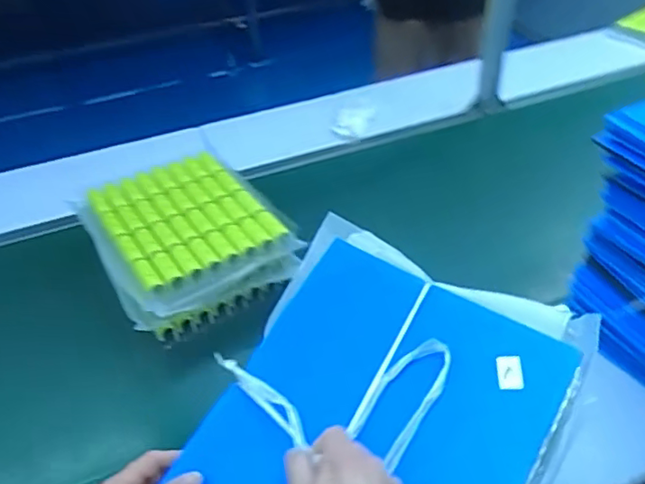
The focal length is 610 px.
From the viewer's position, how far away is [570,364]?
1.801ft

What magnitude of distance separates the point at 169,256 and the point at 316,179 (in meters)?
0.565

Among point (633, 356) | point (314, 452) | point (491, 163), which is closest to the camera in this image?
point (314, 452)

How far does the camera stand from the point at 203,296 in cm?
99.7

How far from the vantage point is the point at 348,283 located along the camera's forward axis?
67.7 cm

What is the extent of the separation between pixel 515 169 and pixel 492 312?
1134 mm

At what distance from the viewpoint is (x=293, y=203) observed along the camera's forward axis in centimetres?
150.9

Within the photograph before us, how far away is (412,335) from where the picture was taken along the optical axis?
0.583 m

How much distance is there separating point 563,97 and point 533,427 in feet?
4.508

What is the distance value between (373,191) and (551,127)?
0.523 meters

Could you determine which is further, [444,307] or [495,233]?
[495,233]

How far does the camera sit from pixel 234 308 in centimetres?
104.0

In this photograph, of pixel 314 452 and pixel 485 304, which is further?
pixel 485 304

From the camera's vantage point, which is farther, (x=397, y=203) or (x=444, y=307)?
(x=397, y=203)

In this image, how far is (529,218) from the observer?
5.678 feet

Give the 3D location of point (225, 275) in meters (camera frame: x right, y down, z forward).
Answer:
(-0.160, 0.056, 1.006)

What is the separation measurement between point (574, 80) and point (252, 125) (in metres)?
0.917

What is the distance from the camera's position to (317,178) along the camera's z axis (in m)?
1.470

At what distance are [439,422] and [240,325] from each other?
0.560 m

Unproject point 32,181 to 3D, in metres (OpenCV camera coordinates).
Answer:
(-0.740, -0.153, 1.552)

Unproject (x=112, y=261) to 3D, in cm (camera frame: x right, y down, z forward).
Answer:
(-35.5, 3.3, 102.7)

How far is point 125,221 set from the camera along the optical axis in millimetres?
1087

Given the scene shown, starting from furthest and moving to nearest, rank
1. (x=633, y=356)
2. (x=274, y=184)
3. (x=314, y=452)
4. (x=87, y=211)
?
(x=274, y=184) > (x=87, y=211) > (x=633, y=356) > (x=314, y=452)
